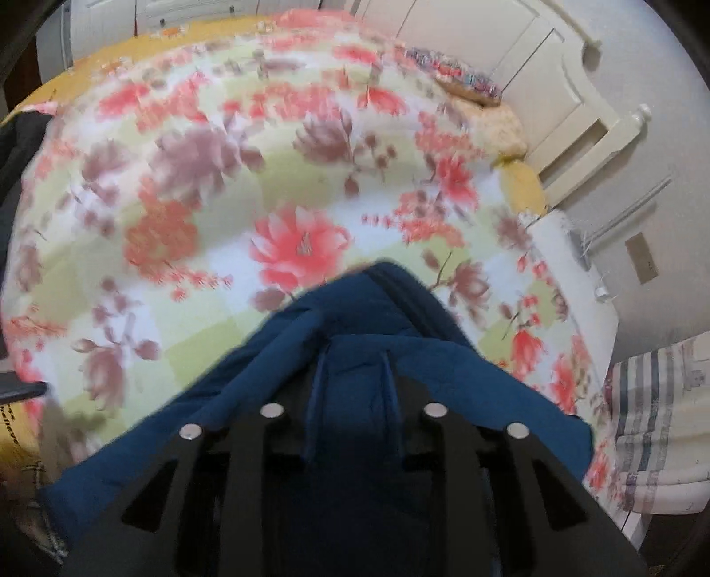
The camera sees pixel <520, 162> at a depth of 0.771 meters.
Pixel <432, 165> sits 0.303 meters from the camera.
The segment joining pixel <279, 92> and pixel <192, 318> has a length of 0.258 meters.
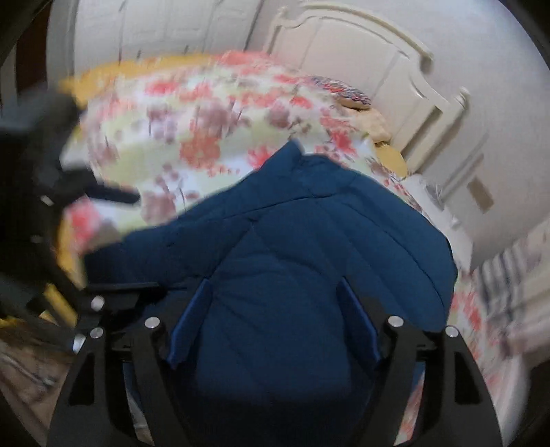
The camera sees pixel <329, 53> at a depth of 1.064 meters.
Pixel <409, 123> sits 0.899 meters from the camera.
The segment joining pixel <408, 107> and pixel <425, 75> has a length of 0.243 meters.
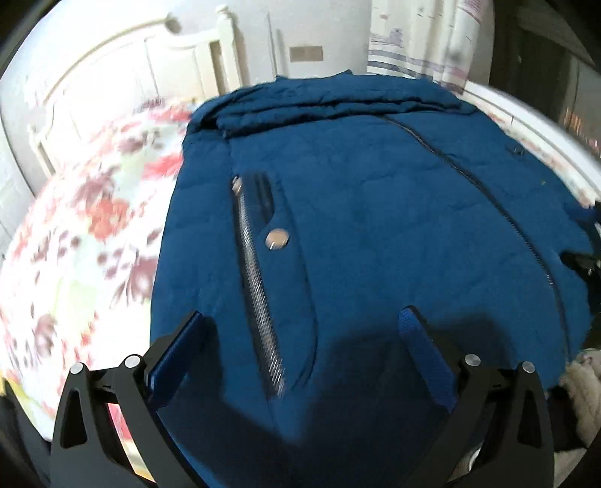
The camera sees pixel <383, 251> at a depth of 0.127 meters.
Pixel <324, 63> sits 0.943 meters from the camera.
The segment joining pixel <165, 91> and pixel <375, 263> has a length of 1.334 meters.
